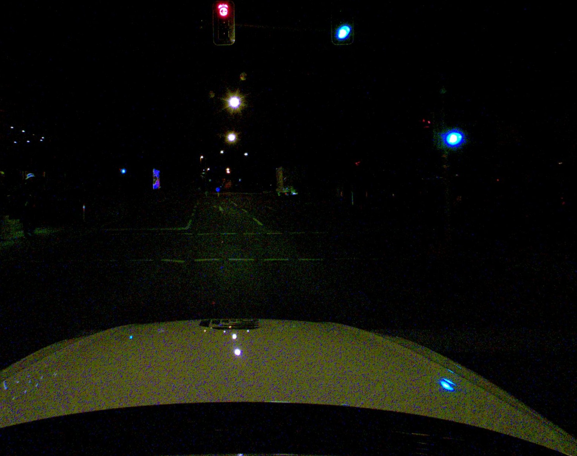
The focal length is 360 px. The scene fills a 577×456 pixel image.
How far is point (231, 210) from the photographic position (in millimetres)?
20594

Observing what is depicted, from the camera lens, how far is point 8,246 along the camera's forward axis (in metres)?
8.01

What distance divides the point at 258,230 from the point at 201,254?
14.5 ft

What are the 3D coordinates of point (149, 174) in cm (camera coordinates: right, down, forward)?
(-2431, -894, 6067)

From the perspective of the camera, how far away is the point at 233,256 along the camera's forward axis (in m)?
7.68

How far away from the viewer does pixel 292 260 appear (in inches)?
295

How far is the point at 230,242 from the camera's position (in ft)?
31.1

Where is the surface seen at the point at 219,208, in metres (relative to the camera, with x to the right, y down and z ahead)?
(-4.22, -1.11, 21.81)

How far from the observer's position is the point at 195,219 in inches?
609

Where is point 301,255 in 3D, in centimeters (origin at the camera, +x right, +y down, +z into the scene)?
(22, 56, 800)

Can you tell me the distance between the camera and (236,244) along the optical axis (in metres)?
9.23

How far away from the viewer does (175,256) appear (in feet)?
25.1

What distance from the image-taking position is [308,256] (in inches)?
312
